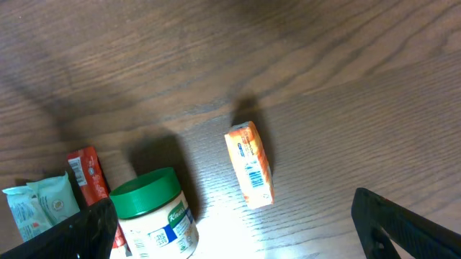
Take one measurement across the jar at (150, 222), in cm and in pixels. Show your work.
True size ≈ 6.2 cm
Endpoints: (124, 233), (188, 207)
Apparent size = √((188 - 124)² + (233 - 207)²) = 69 px
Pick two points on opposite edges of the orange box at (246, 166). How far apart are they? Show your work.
True size ≈ 3.1 cm
Endpoints: (235, 170), (266, 160)
Apparent size = √((266 - 235)² + (170 - 160)²) = 33 px
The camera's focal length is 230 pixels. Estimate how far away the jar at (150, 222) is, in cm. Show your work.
Distance from the camera = focal length · true size / apparent size = 230 · 6.2 / 69 = 20.7 cm
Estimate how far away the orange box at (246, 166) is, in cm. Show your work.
Distance from the camera = focal length · true size / apparent size = 230 · 3.1 / 33 = 21.6 cm
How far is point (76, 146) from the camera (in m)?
0.273
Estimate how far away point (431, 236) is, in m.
0.059
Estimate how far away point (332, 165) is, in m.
0.256
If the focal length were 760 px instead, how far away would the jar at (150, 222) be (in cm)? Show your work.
Distance from the camera = focal length · true size / apparent size = 760 · 6.2 / 69 = 68.3 cm
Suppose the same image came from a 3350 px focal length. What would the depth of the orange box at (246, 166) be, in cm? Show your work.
Distance from the camera = focal length · true size / apparent size = 3350 · 3.1 / 33 = 314.7 cm
